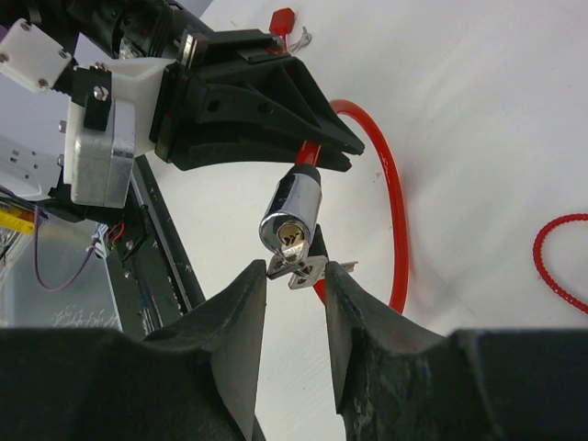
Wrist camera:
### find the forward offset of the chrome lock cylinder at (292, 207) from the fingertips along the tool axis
1.1 inches

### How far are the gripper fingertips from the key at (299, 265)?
0.2 inches

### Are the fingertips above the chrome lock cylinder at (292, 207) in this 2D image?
no

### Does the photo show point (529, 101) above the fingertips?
yes

